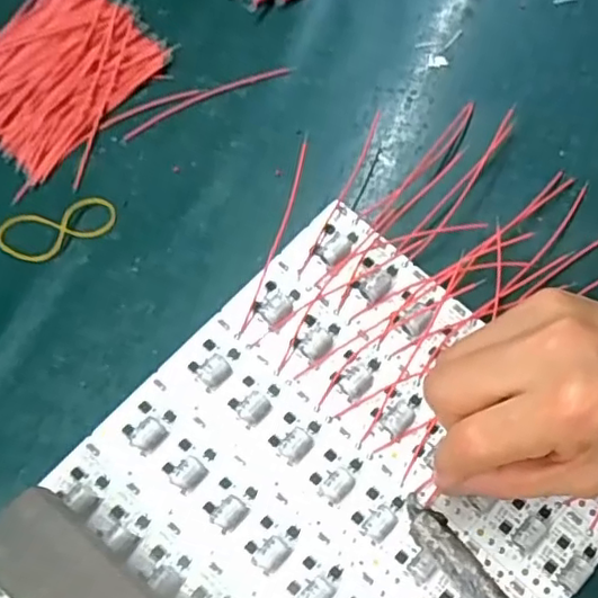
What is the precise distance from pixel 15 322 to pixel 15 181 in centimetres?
7.4

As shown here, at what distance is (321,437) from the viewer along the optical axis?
0.295m

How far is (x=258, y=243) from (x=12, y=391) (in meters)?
0.131

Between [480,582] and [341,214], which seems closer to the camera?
[480,582]

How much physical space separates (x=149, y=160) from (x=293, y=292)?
10.5 cm

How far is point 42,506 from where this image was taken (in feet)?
0.903

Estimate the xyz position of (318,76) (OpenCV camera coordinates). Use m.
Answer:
(0.013, -0.115, 0.379)

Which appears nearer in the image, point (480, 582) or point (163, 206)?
point (480, 582)

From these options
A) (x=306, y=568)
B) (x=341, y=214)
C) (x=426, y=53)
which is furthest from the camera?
(x=426, y=53)

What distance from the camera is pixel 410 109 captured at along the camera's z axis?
364mm

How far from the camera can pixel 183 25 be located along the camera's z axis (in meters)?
0.401

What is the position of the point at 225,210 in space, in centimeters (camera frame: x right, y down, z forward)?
(-3.4, -4.2, 35.1)

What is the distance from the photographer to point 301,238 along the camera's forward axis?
33.5 cm

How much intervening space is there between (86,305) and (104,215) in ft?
0.156

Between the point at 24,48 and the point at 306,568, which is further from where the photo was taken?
the point at 24,48

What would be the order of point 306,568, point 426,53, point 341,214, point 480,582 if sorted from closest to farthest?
point 480,582, point 306,568, point 341,214, point 426,53

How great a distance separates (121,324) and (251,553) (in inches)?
4.90

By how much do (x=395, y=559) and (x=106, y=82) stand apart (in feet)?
0.925

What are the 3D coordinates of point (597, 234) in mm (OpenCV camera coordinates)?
(148, -32, 320)

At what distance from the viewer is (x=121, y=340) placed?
327 millimetres

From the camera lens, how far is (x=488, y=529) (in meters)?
0.269

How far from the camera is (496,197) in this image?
13.27 inches

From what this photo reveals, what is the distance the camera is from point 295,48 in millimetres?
384
